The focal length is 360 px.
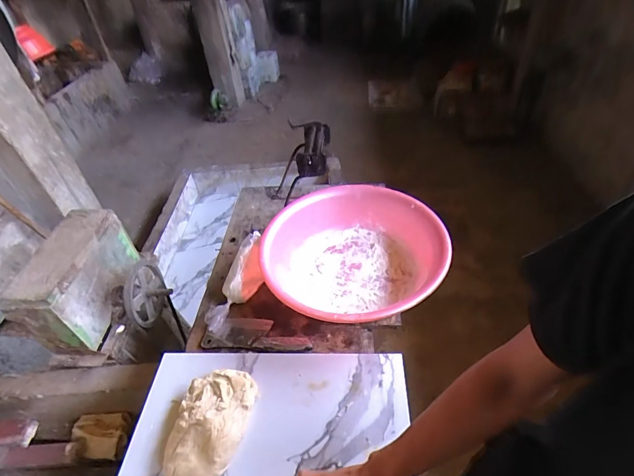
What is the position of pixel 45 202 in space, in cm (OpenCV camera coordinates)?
(-127.2, -16.4, 168.7)

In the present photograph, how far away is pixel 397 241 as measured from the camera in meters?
0.95

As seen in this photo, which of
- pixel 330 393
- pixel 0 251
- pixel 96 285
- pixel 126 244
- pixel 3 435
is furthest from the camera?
pixel 0 251

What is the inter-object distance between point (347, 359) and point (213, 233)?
1.82 m

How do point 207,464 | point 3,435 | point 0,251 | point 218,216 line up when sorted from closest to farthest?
point 207,464, point 3,435, point 0,251, point 218,216

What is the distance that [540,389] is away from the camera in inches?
14.91

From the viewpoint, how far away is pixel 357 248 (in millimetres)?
961

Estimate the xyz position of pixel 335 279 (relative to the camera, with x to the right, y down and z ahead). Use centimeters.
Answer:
(4.5, 10.1, 88.3)

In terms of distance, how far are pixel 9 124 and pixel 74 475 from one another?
134.0 centimetres

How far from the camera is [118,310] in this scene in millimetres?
1081

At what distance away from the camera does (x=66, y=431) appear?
1.07 metres

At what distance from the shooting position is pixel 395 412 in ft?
2.11

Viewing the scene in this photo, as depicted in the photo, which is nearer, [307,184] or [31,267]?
[31,267]

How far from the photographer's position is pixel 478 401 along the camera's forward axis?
418mm

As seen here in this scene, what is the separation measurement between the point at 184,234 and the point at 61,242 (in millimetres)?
1370

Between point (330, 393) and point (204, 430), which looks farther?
point (330, 393)

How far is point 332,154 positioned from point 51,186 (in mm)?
1884

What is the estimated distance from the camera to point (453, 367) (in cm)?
162.5

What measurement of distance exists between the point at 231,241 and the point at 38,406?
0.71 metres

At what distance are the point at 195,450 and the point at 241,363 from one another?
0.19 metres

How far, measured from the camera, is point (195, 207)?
99.30 inches

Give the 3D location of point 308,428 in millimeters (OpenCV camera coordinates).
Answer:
(-15, 336, 636)

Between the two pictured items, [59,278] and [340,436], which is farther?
[59,278]
